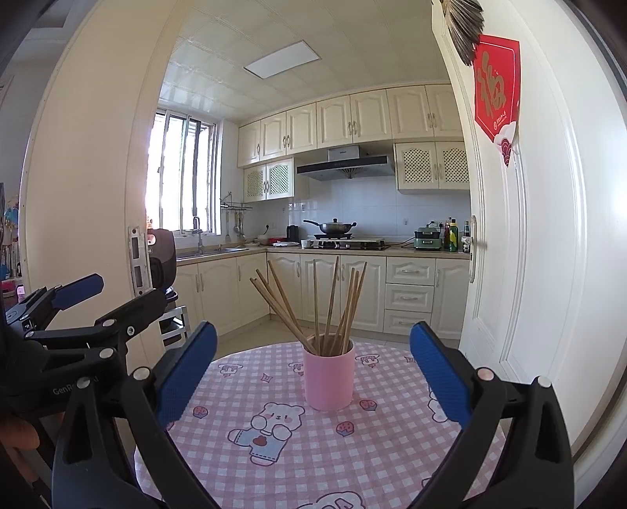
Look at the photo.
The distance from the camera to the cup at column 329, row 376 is 319 mm.
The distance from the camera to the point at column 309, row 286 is 2255 mm.
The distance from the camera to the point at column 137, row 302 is 111 mm.
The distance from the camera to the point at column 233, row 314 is 2055 mm.
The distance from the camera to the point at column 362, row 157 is 1978 mm.
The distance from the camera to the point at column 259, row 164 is 2695 mm.
